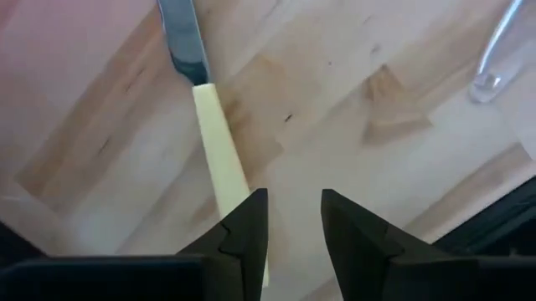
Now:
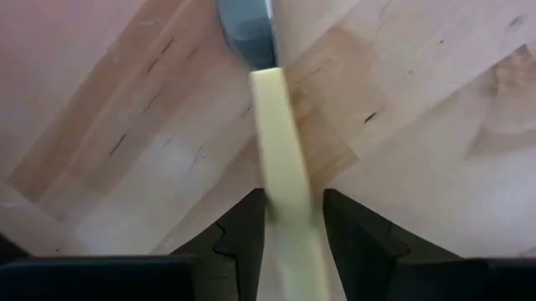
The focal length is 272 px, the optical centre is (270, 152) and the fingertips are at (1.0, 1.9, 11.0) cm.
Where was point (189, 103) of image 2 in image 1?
[155, 113]
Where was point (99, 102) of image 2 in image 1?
[89, 113]
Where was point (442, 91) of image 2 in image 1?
[336, 97]
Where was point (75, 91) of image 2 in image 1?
[72, 105]
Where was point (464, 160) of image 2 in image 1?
[360, 147]
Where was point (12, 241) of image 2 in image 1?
[16, 232]
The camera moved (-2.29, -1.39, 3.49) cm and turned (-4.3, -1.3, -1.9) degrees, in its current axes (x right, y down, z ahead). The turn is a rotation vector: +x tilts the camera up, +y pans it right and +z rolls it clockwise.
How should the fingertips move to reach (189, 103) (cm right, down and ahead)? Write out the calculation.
In image 1: (155, 113)
Lens distortion: small
Corrected for the turn = (155, 113) rotated by (4.3, 1.3, 1.9) degrees = (162, 89)
Shift in x = 162 - 189 = -27 px
Pixels from centre = 162 - 270 = -108 px
Depth = (focal length × move right - pixels from centre × move ahead) / shift = (272 × (-2.29) - (-108) × 3.49) / (-27) = (-622.88 - (-376.92)) / (-27) = -245.96 / (-27) = 9.1 cm
Right of the camera = (x - centre x) × depth / focal length = (189 - 270) × 9.1 / 272 = -2.7 cm
Down from the camera = (y - centre y) × depth / focal length = (103 - 152) × 9.1 / 272 = -1.6 cm
Offset = (right, down, depth) - fingertips = (-2.7, -1.6, 9.1) - (1.0, 1.9, 11.0) = (-3.7, -3.5, -1.9) cm
Between the fingers? no
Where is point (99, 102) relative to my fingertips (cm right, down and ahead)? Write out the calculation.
In image 1: (89, 113)
Lens distortion: small
Corrected for the turn = (89, 113) rotated by (4.3, 1.3, 1.9) degrees = (97, 87)
Shift in y = 87 - 102 = -15 px
Pixels from centre = 87 - 152 = -65 px
Depth = (focal length × move down - pixels from centre × move ahead) / shift = (272 × (-1.39) - (-65) × 3.49) / (-15) = (-378.08 - (-226.85)) / (-15) = -151.23 / (-15) = 10.1 cm
Right of the camera = (x - centre x) × depth / focal length = (99 - 270) × 10.1 / 272 = -6.3 cm
Down from the camera = (y - centre y) × depth / focal length = (102 - 152) × 10.1 / 272 = -1.9 cm
Offset = (right, down, depth) - fingertips = (-6.3, -1.9, 10.1) - (1.0, 1.9, 11.0) = (-7.3, -3.8, -0.9) cm
Between the fingers? no
